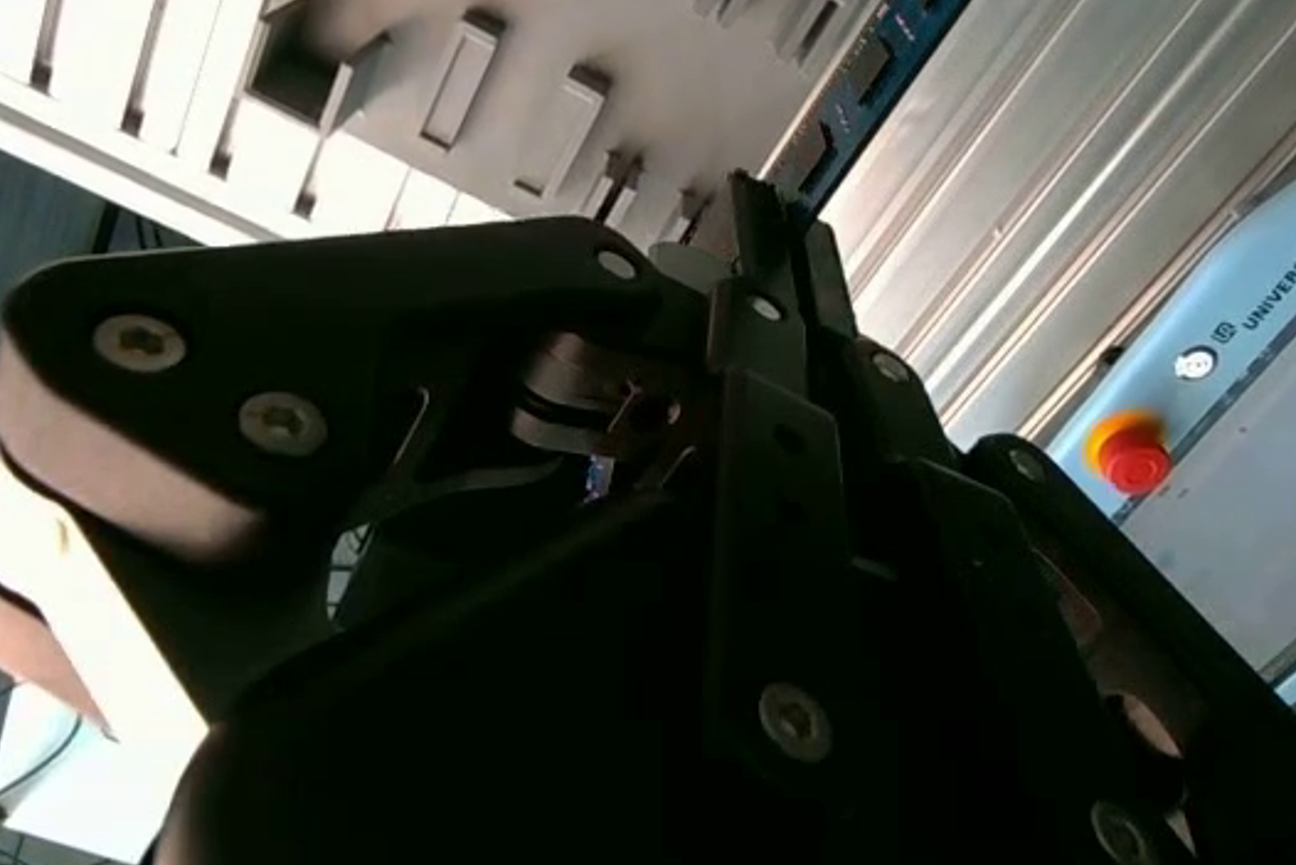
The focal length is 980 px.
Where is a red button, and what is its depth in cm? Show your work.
Pixel: (1132, 459)
Edges: (1119, 431), (1149, 491)
Span in the image = √((1149 - 1119)² + (491 - 431)²) = 67 px
Actual span ≈ 3.0 cm
Distance from the camera = focal length · actual span / span in the image = 980 · 3.0 / 67 = 43.9 cm
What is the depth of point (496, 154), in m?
0.42
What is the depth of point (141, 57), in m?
0.41
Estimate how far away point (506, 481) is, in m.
0.11
